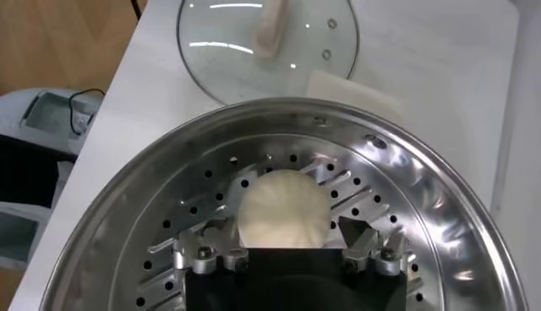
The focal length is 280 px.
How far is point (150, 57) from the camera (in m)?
0.420
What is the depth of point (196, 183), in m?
0.243
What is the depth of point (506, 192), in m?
0.424
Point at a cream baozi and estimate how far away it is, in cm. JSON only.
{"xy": [283, 211], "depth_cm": 20.3}
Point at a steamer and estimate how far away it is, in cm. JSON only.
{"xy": [439, 220], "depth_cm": 21.3}
